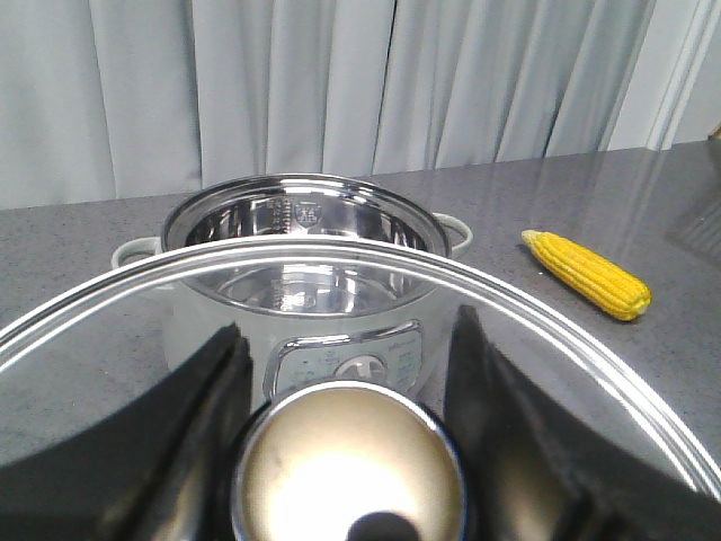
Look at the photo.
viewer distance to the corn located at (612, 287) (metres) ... 0.62
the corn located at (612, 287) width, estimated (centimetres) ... 5
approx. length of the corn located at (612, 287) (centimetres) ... 18
